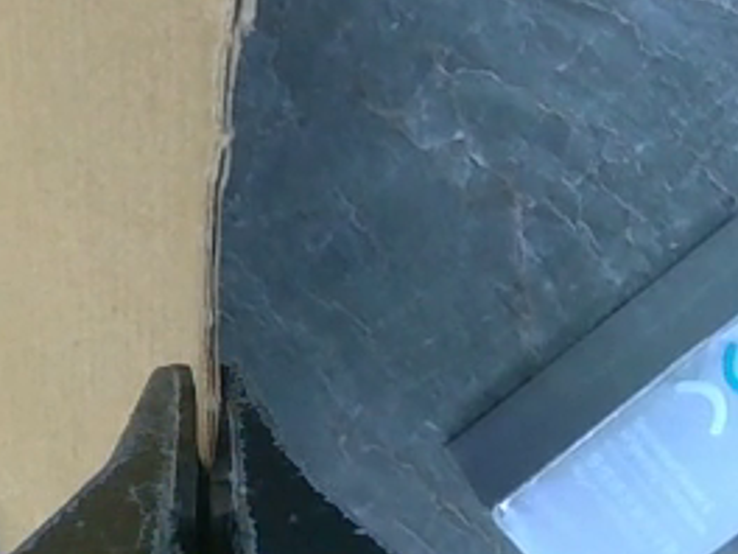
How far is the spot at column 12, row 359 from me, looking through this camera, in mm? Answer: 242 mm.
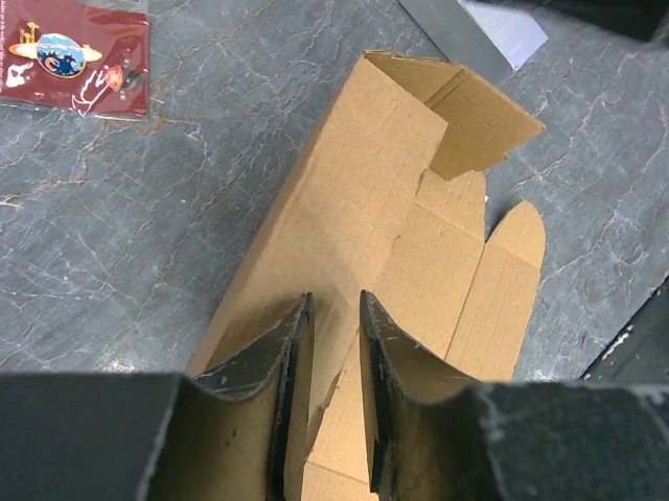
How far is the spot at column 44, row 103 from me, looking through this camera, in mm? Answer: 204 mm.
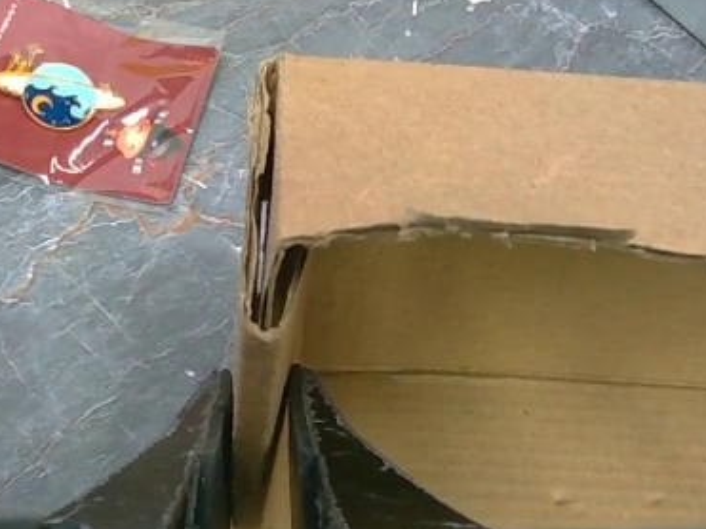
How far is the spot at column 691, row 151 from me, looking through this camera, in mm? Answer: 111 mm.
